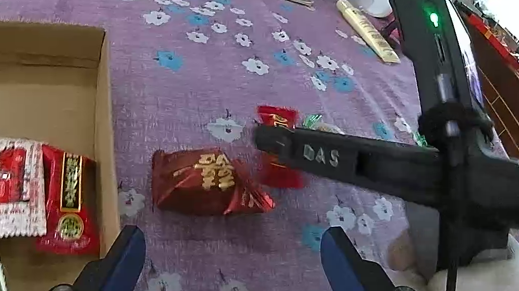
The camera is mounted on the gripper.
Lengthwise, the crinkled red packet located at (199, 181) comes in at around 0.059 metres.
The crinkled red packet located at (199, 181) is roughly 0.038 metres across.
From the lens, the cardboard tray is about 0.194 metres away.
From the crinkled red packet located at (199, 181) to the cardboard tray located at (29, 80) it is 0.152 metres.
